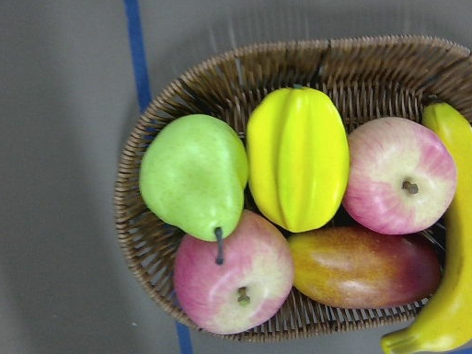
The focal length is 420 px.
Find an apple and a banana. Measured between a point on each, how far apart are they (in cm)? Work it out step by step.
Apple: at (228, 298), depth ≈ 27.3 cm
Banana: at (465, 299), depth ≈ 29.8 cm
Gap in the image plane ≈ 16.6 cm
Depth gap = 29.8 - 27.3 = 2.5 cm
Straight-line distance = sqrt(gap in the image plane^2 + depth gap^2) = sqrt(16.6^2 + 2.5^2) = 16.8 cm
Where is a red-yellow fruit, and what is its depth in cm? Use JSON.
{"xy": [349, 267], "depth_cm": 29.9}
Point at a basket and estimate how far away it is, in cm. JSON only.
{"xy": [375, 77], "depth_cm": 32.0}
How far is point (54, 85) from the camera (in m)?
0.308
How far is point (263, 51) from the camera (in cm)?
28.1
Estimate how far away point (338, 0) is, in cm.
32.4
